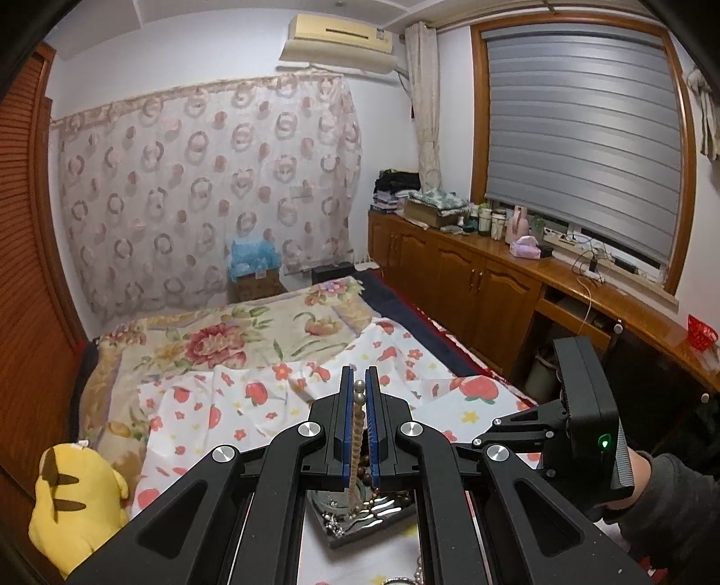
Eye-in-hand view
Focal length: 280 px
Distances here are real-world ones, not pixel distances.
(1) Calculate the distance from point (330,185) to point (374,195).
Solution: 0.41 m
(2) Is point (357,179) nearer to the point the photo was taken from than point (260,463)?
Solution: Nope
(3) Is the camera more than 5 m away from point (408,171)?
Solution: Nope
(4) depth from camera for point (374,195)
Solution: 2.18 m
